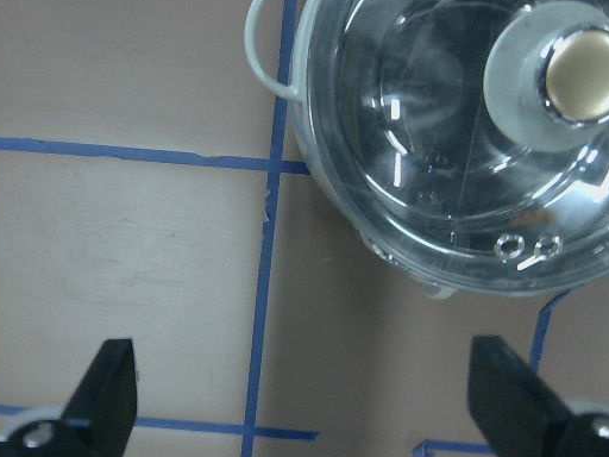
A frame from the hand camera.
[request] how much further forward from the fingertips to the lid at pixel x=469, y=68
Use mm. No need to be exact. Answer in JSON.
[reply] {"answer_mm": 247}
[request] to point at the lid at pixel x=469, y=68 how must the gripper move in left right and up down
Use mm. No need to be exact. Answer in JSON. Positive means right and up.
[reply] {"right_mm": 125, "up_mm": 93}
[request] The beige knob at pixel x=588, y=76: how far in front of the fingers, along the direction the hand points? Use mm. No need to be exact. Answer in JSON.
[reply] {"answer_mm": 101}
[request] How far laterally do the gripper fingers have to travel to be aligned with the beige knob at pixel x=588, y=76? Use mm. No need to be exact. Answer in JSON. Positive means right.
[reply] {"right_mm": 127}
